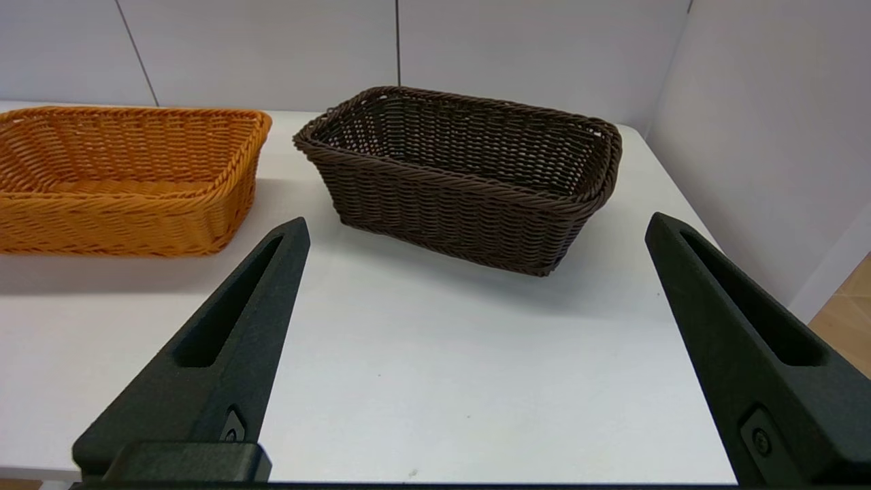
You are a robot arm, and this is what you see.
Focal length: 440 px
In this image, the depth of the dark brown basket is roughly 13in.
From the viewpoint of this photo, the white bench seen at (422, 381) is 12in away.
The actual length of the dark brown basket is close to 10in.
